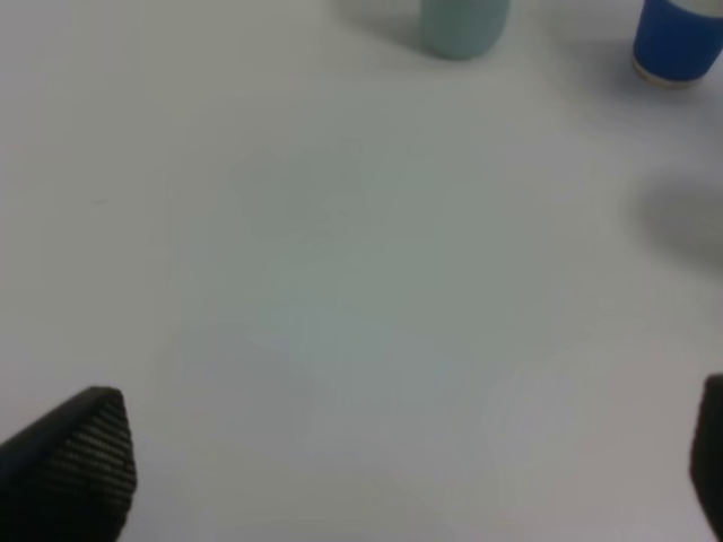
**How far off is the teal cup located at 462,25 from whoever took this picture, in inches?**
Roughly 17.3 inches

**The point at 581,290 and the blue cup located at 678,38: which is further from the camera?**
The blue cup located at 678,38

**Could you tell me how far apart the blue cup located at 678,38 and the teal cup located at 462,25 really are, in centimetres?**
Roughly 12.8 centimetres

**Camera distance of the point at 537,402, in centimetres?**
Roughly 31.1 centimetres

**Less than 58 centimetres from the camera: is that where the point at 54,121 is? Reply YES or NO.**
YES

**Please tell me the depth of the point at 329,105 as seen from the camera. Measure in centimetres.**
Roughly 44.7 centimetres

